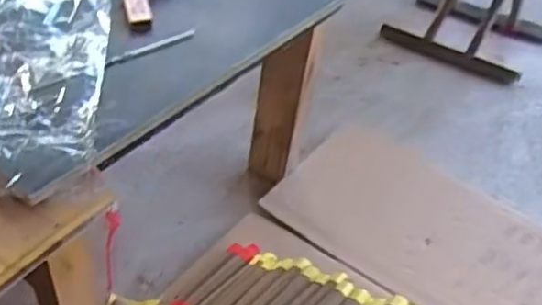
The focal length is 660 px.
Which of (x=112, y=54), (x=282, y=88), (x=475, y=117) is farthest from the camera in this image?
(x=475, y=117)

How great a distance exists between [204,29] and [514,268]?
0.663m

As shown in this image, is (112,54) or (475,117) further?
(475,117)

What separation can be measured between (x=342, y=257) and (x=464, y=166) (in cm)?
33.2

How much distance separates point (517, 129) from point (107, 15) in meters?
0.919

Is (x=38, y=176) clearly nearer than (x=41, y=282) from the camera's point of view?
Yes

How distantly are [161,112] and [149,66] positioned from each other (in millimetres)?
67

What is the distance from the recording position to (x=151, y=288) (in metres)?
1.038

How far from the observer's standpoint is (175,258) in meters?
1.089

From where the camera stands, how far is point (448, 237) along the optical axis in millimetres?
1180

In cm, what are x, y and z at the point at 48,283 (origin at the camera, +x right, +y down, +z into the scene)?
(-22.8, 13.4, 64.4)

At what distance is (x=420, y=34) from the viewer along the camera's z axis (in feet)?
5.362

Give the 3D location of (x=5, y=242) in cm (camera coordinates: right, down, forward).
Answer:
(-23.5, 7.9, 55.3)

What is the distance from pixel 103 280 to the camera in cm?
71.6

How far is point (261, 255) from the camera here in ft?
3.385

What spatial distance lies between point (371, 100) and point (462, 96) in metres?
0.181

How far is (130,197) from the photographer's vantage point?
1.177 metres

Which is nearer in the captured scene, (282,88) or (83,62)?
(83,62)

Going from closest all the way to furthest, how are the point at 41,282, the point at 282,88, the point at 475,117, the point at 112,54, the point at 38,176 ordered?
the point at 38,176 → the point at 41,282 → the point at 112,54 → the point at 282,88 → the point at 475,117

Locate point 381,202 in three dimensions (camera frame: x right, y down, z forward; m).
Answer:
(0.186, 0.090, 1.225)

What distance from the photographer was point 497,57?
1560 mm

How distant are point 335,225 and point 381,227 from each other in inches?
3.04

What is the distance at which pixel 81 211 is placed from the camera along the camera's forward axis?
0.593 m
